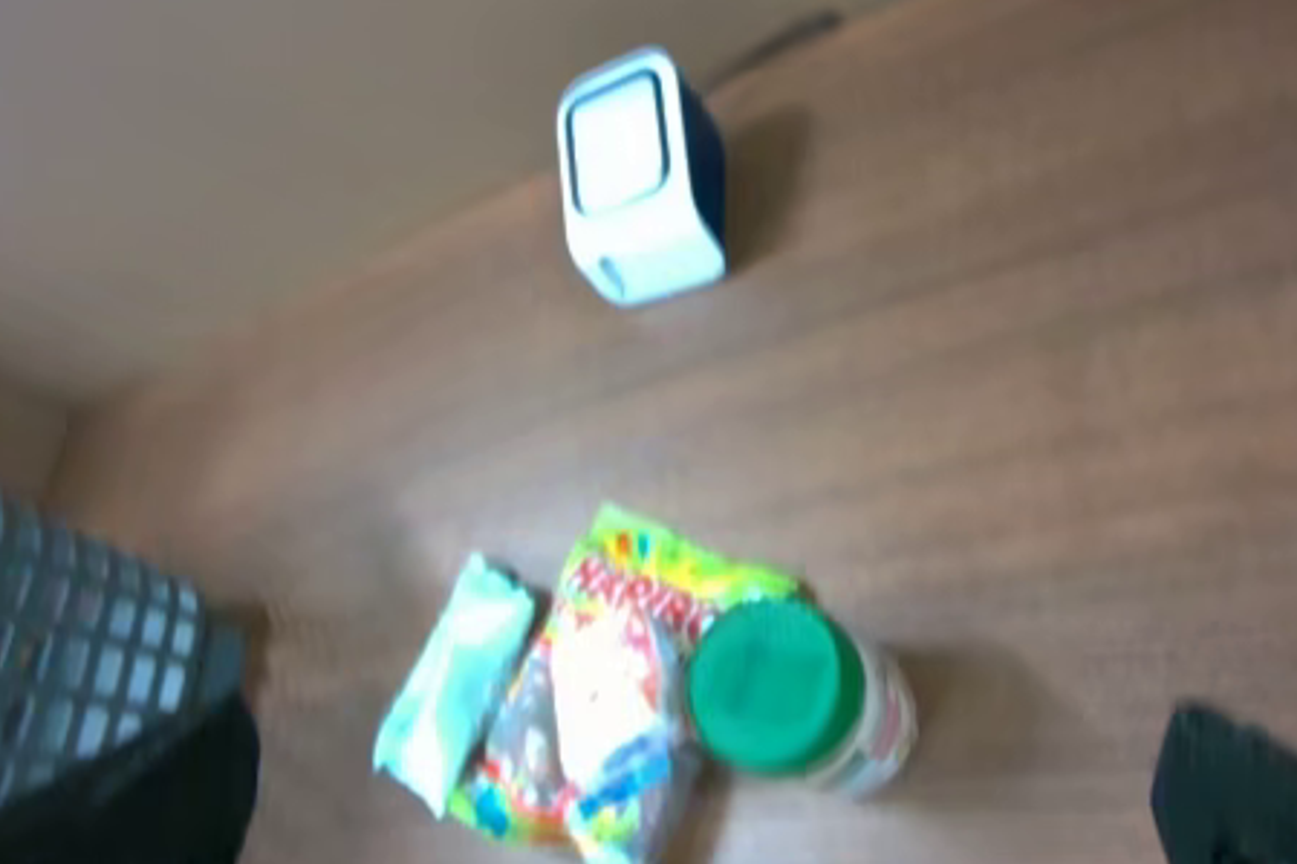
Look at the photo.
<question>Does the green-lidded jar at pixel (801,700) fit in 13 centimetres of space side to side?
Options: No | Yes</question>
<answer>Yes</answer>
